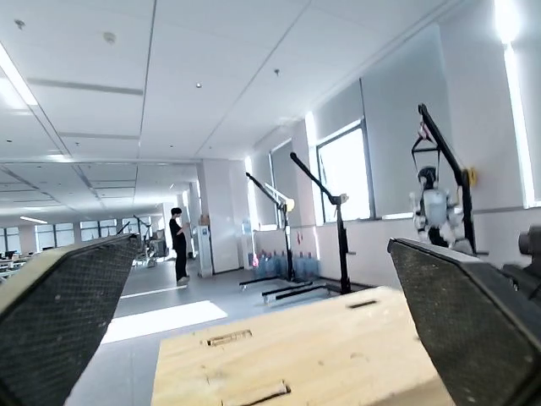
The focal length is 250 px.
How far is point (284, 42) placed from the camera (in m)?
2.34

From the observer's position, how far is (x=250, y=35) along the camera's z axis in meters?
2.24

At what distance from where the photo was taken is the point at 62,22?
1877 millimetres

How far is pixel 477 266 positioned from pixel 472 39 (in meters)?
2.94

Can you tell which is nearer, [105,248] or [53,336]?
[53,336]

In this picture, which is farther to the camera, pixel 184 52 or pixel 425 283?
pixel 184 52

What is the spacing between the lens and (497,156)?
200.8 centimetres

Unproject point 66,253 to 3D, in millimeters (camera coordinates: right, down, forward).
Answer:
(-49, 8, 62)

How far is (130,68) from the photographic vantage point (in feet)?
8.10

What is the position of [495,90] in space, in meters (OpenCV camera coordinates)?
(1.745, -1.012, 1.971)

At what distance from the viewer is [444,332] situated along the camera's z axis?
0.07m

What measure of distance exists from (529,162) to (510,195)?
261mm

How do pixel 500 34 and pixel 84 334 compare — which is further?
pixel 500 34

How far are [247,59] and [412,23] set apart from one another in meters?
1.50

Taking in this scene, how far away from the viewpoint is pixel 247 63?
2.58 m

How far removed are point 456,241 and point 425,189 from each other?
0.43m

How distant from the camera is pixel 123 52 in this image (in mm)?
2270
